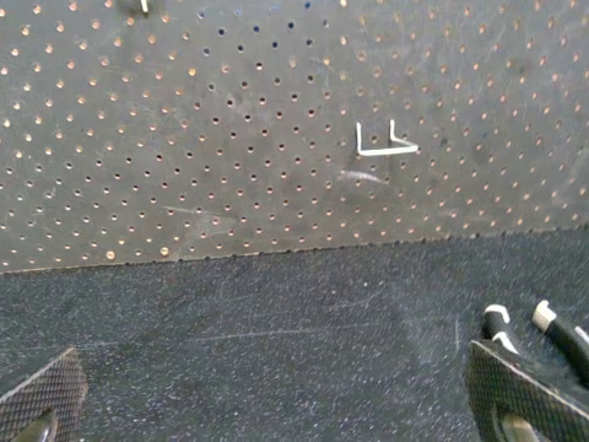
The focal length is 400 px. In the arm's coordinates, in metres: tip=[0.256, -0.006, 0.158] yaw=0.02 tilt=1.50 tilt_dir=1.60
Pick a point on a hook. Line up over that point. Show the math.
Hook: pixel (382, 152)
Where the gripper would land: below the picture
Gap right in the picture ~ 0.078 m
Gap up in the picture ~ 0.249 m
Picture right, in the arm's axes = (cos(yaw), sin(yaw)) = (cos(0.02), sin(0.02)) = (1.000, 0.020)
Picture up, in the arm's axes = (-sin(yaw), cos(yaw)) = (-0.020, 1.000)
Move = gap right * picture right + gap up * picture up = 0.078 * (1.000, 0.020) + 0.249 * (-0.020, 1.000) = (0.073, 0.251) m
Goal = tip + move = (0.256, -0.006) + (0.073, 0.251) = (0.329, 0.245) m
Distance to move = sqrt(0.073**2 + 0.251**2) = 0.261 m
Already lined up (within 0.02 m)? 0.261 >= 0.02, so no
